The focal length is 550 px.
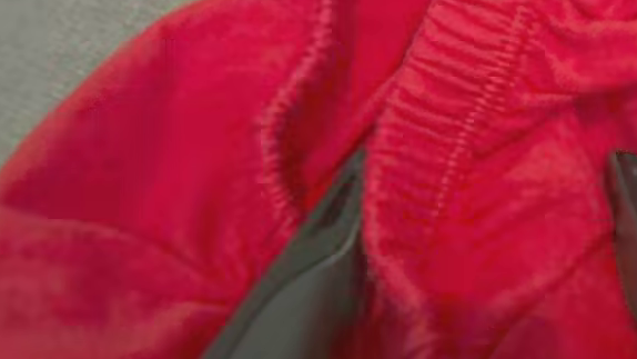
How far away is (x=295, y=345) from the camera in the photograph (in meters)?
0.073

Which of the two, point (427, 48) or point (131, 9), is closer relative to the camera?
point (427, 48)

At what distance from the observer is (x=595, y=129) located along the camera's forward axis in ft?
0.314

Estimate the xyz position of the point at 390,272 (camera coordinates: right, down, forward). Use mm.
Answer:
(11, 15, 87)

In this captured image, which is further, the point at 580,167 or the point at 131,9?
the point at 131,9

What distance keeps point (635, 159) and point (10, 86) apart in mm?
155

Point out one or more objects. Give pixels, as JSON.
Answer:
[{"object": "ribbed band", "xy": [474, 12]}]

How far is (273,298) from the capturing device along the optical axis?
0.257ft

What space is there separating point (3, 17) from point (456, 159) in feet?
0.468

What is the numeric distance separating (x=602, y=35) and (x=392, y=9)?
1.90 inches

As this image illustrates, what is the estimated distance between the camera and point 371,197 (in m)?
0.092

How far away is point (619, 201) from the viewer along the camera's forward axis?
0.086m

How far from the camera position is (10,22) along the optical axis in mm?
172

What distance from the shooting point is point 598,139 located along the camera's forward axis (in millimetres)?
96

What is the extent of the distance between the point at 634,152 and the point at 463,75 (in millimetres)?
37

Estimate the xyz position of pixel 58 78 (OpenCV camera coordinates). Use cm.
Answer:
(-6.5, -2.6, 15.8)

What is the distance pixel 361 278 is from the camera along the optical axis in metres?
0.088
